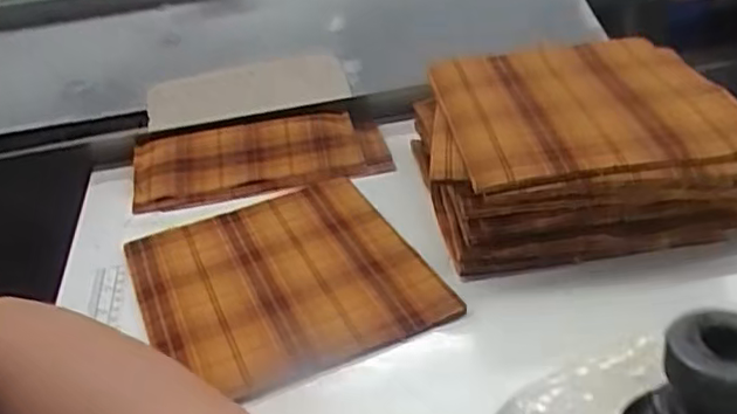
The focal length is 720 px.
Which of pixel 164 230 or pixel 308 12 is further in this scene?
pixel 308 12

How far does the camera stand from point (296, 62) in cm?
89.6

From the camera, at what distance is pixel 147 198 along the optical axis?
0.59 meters

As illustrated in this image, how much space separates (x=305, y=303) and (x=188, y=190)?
0.614ft

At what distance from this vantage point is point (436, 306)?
428 mm

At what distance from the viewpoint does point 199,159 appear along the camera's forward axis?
61.1 centimetres

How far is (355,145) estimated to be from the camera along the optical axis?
63.3 cm

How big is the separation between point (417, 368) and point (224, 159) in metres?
0.25

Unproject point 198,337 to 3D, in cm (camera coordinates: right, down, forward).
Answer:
(-10.0, 7.6, 42.2)

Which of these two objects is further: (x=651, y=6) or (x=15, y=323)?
(x=651, y=6)

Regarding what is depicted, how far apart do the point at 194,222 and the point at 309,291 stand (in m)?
0.13

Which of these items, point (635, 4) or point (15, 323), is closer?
point (15, 323)

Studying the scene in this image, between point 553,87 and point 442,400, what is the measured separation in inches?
9.78

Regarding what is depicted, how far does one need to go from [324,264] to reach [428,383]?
107 mm

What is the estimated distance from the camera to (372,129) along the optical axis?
26.16 inches

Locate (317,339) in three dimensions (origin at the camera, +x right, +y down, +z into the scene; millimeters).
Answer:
(-30, 77, 420)

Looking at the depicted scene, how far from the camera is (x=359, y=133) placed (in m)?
0.65

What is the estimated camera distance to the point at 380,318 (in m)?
0.43

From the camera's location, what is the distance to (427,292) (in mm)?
445

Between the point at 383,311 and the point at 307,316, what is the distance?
4.7 centimetres

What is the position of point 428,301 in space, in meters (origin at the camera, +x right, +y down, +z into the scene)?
(0.037, 0.057, 0.438)

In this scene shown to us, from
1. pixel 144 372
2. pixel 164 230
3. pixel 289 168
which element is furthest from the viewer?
pixel 289 168

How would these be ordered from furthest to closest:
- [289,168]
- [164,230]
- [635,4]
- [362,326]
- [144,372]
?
[635,4] > [289,168] > [164,230] > [362,326] > [144,372]
